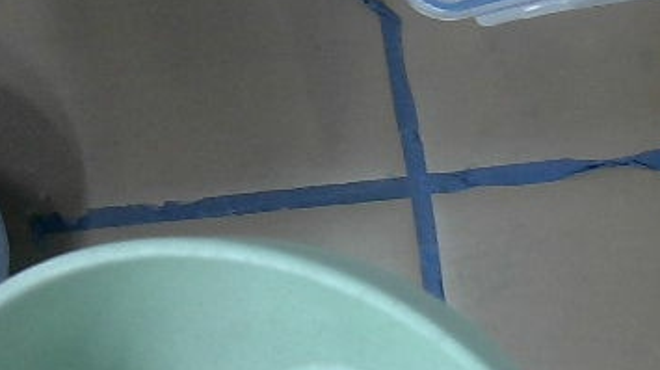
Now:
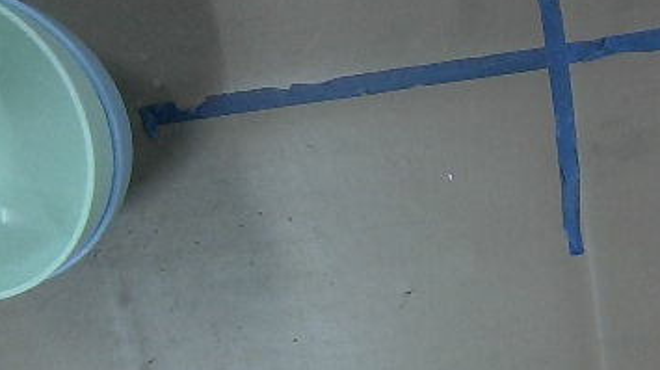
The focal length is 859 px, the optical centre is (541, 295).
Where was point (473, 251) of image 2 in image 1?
out of view
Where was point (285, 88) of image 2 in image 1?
[158, 205]
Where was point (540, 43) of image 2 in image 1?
[401, 173]
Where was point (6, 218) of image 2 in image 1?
out of view
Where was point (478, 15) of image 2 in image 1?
[340, 144]
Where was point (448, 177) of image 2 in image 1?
hidden
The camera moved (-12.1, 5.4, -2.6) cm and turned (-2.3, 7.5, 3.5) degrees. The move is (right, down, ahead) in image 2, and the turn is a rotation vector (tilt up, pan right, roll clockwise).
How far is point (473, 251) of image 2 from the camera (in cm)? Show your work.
Match in image 1: out of view, so can't triangulate
Depth by eye: about 44.8 cm
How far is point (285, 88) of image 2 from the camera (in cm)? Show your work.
Match in image 1: (158, 205)
Lens distortion: small
Corrected for the turn = (158, 205) rotated by (2.3, -7.5, -3.5) degrees = (5, 191)
Disparity in x = 5 - 285 = -280 px
Pixels from centre = 5 - 541 = -536 px
Depth = (focal length * move right - pixels from centre * move ahead) / disparity = (859 * (-12.1) - (-536) * (-2.6)) / (-280) = (-10393.9 - 1393.6) / (-280) = -11787.5 / (-280) = 42.1 cm
